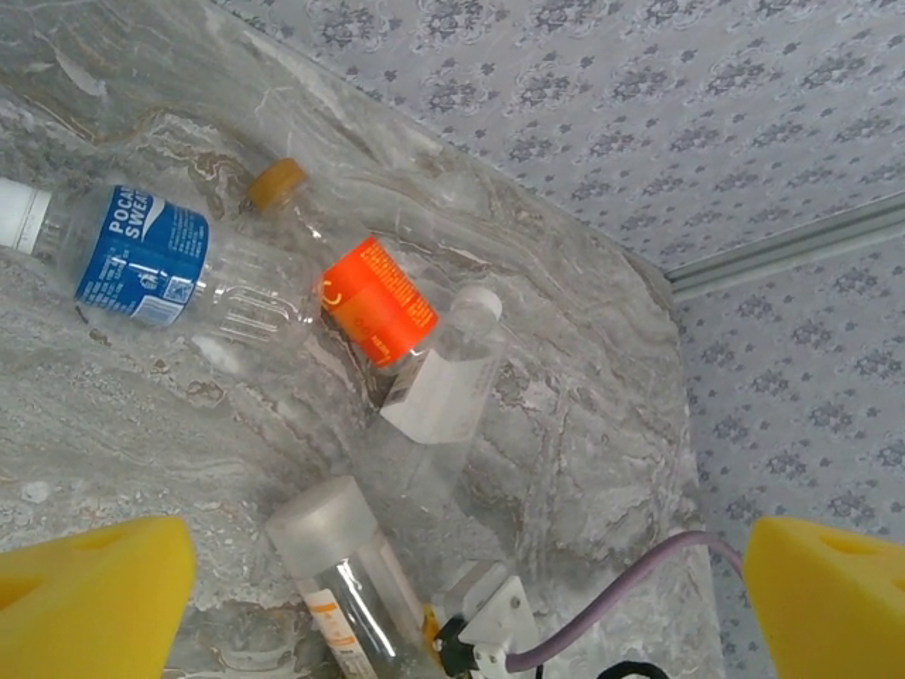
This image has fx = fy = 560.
To crop the blue-labelled bottle at (142, 262) out of this picture while leaving the orange-labelled bottle at (375, 300) in, which edge, right or left, should the crop come from? left
Would the blue-labelled bottle at (142, 262) need a longer hook than the plain white-capped bottle at (446, 375) to pull it in to the camera? no
If the plain white-capped bottle at (446, 375) and the blue-labelled bottle at (142, 262) were packed into a tray keeping their left-to-right order from the photo, which end would the plain white-capped bottle at (446, 375) go in, left or right? right
Dragging both straight at the camera, does the plain white-capped bottle at (446, 375) reach it after the blue-labelled bottle at (142, 262)? yes
In pixel coordinates with the origin at the top-left and y increasing downward, which has the smaller y value: the blue-labelled bottle at (142, 262) or the plain white-capped bottle at (446, 375)? the blue-labelled bottle
